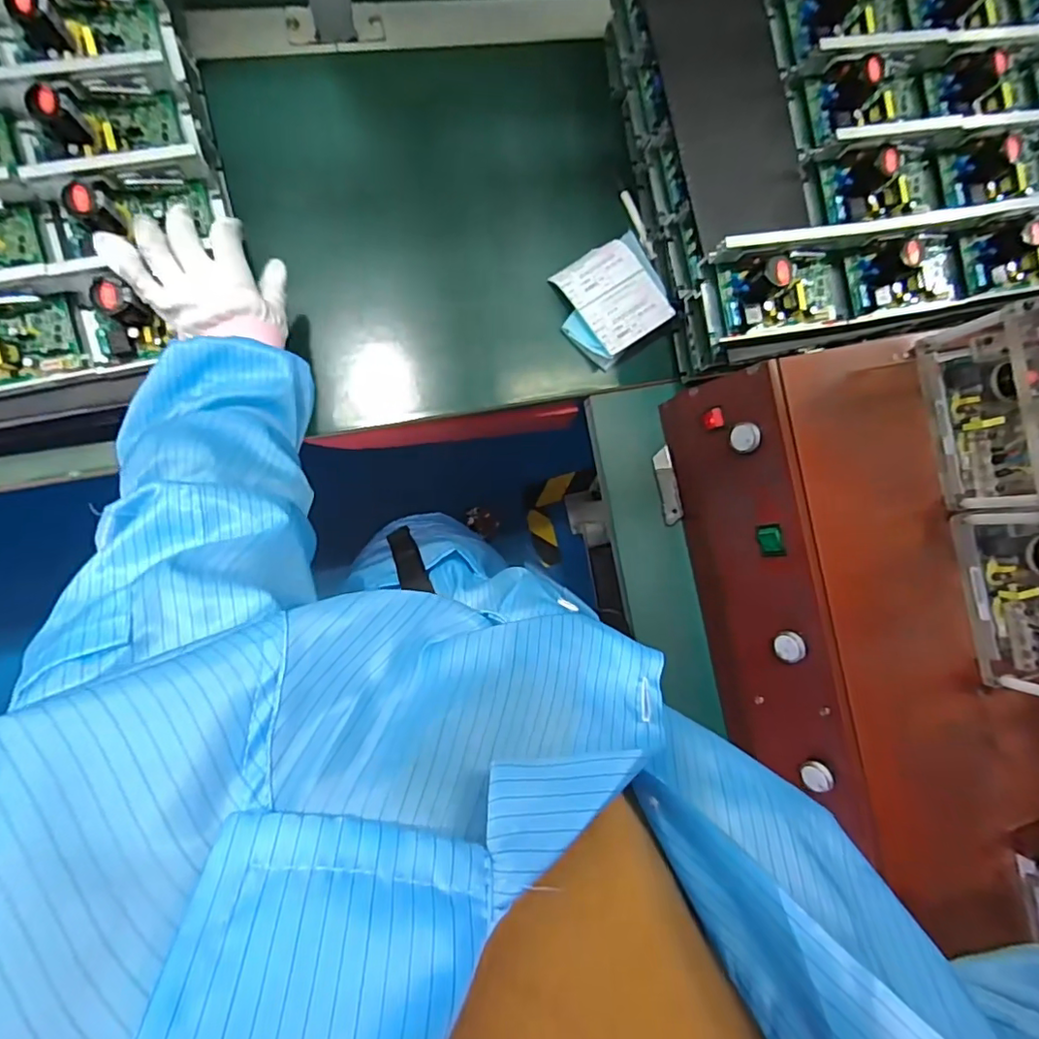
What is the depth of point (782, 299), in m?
0.468
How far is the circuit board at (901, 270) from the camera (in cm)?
52.4
